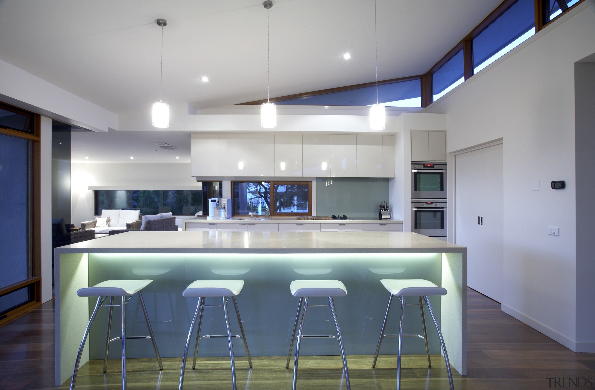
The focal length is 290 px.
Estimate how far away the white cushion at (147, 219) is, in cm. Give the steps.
Edges: (139, 229), (160, 214)
Actual span ≈ 41.4 cm
Apparent span = √((160 − 139)² + (229 − 214)²) = 26 px
Distance = focal length × actual span / apparent span = 290 × 41.4 / 26 = 461.8 cm
